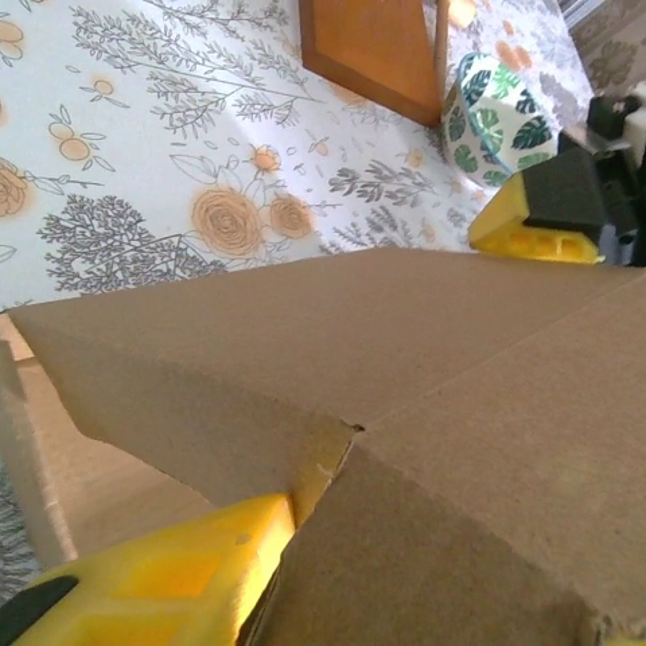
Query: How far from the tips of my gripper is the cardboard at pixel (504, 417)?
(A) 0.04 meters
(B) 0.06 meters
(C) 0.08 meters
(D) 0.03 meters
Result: D
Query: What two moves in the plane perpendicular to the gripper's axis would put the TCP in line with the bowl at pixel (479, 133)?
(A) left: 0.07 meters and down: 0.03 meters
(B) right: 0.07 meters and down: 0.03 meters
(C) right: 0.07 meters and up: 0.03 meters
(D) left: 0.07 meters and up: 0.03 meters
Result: C
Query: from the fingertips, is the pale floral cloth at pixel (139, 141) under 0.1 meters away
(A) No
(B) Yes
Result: A
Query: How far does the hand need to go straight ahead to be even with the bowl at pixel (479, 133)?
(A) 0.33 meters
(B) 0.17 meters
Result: A
